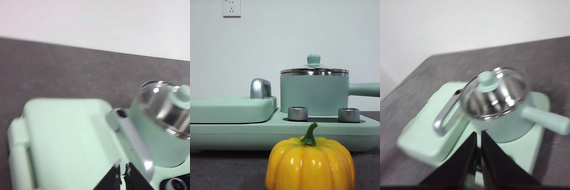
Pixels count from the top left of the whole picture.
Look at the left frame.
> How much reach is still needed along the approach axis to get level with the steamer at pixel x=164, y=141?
Close to 0.244m.
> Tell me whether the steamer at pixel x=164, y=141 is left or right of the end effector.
The steamer at pixel x=164, y=141? right.
